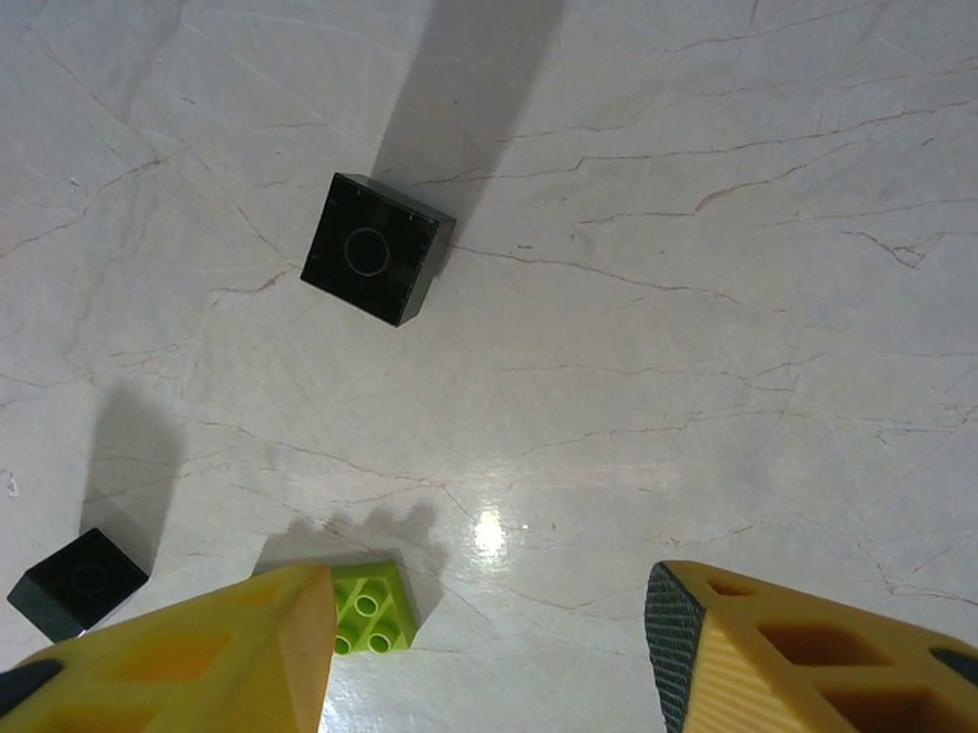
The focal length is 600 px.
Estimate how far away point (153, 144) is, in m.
0.194
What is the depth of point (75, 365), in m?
0.226
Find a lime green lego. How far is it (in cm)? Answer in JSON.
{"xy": [375, 617], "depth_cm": 21.5}
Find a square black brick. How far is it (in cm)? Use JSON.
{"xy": [378, 251], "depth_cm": 16.4}
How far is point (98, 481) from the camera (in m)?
0.240
